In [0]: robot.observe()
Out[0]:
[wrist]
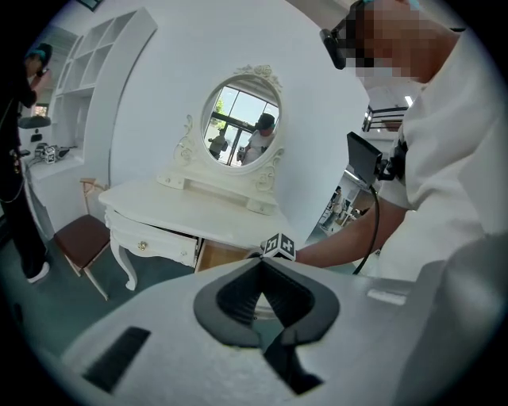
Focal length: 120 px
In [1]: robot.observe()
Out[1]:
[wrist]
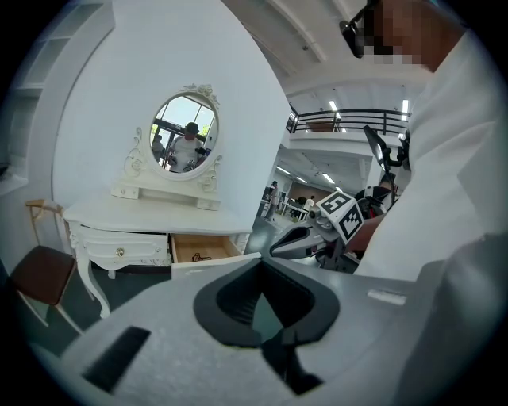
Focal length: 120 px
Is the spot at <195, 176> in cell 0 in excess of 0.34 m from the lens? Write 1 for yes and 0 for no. 1
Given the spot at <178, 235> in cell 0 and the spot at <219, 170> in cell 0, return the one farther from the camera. the spot at <219, 170> in cell 0
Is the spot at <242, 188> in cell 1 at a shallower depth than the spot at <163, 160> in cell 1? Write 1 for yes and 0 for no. 0
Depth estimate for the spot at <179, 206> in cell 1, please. approximately 0.760 m
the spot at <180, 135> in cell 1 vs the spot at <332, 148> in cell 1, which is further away the spot at <332, 148> in cell 1
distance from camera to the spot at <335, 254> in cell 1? approximately 0.216 m
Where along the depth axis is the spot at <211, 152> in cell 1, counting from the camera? approximately 0.887 m
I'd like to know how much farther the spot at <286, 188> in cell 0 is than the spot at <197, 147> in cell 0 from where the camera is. approximately 0.216 m
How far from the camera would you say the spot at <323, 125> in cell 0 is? approximately 0.732 m
